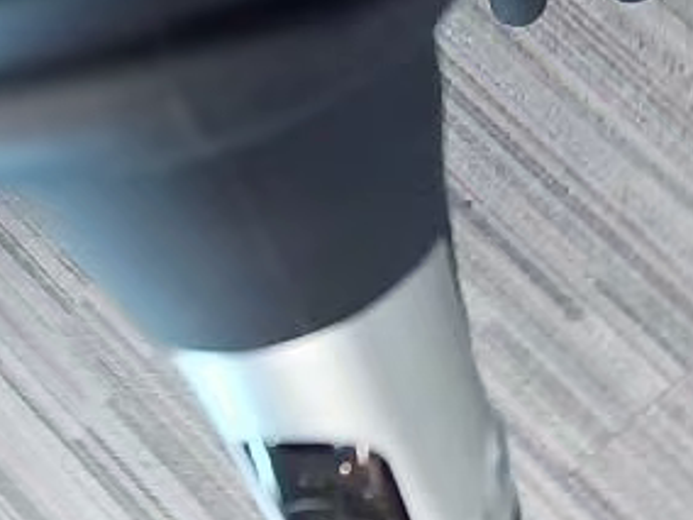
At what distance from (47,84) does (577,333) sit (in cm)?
60.8

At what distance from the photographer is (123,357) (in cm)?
84.1

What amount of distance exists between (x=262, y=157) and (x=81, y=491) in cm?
96.3

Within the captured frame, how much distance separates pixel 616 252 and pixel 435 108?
0.56m

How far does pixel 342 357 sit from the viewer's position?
0.06 meters

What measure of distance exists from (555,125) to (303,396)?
1.804 ft

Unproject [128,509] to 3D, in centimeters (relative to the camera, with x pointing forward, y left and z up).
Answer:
(90.1, 23.9, -27.2)

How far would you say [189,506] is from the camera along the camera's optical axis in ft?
2.81

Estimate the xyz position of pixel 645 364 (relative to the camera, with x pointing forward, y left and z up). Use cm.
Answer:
(59.6, -24.4, -8.5)

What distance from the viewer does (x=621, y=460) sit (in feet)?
2.07

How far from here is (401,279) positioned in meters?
0.06

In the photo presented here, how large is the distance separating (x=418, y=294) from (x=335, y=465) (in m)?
0.03

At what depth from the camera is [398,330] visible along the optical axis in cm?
6.4

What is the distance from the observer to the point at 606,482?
25.25 inches

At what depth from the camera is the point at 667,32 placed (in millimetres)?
516

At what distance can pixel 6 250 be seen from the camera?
2.889ft

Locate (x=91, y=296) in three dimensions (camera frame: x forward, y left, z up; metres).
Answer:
(0.839, 0.270, -0.035)
